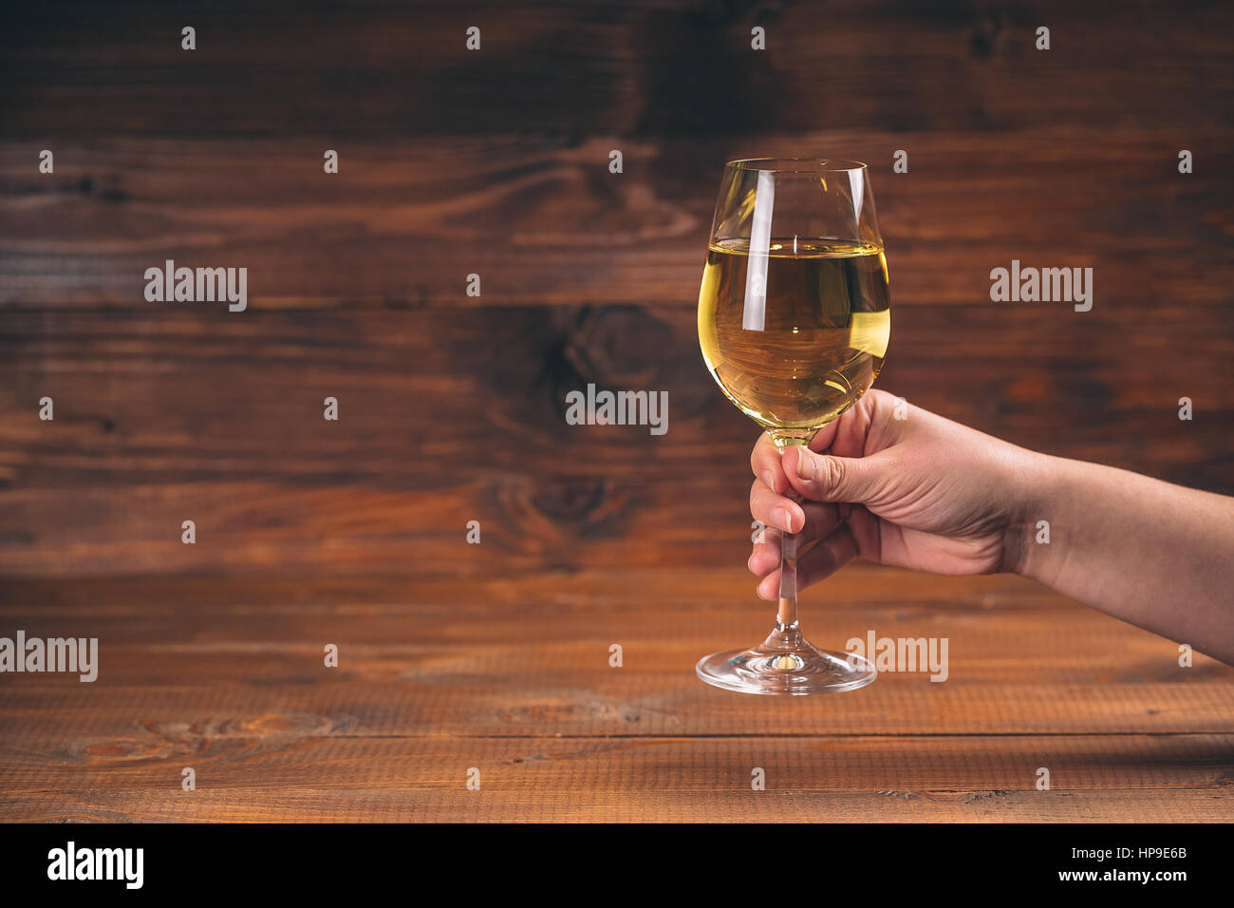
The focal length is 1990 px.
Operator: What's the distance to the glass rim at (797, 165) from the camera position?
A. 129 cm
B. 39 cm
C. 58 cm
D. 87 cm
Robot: D. 87 cm
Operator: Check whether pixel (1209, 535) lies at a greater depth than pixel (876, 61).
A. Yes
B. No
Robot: B. No
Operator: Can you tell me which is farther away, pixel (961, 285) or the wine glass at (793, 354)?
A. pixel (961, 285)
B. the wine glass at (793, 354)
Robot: A. pixel (961, 285)
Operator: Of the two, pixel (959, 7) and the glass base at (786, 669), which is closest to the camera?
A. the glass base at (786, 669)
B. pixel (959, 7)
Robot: A. the glass base at (786, 669)
